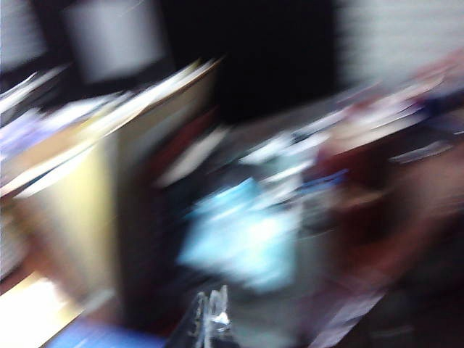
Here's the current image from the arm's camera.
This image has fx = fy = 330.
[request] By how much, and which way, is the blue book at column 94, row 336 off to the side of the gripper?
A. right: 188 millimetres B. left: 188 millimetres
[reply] B. left: 188 millimetres
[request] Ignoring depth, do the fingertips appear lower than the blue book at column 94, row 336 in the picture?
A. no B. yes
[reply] A. no
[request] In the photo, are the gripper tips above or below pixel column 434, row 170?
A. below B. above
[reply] A. below
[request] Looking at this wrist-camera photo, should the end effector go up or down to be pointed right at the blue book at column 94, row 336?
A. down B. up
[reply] A. down
